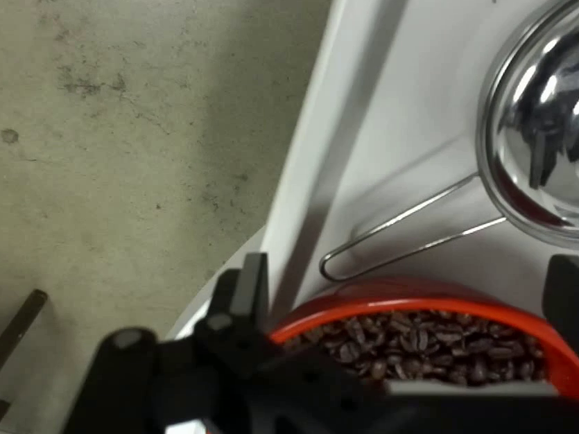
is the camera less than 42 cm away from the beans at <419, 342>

Yes.

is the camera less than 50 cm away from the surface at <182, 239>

No.

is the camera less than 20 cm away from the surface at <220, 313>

Yes.

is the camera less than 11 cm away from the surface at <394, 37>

No.

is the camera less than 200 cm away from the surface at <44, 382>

Yes.

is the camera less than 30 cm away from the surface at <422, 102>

Yes.

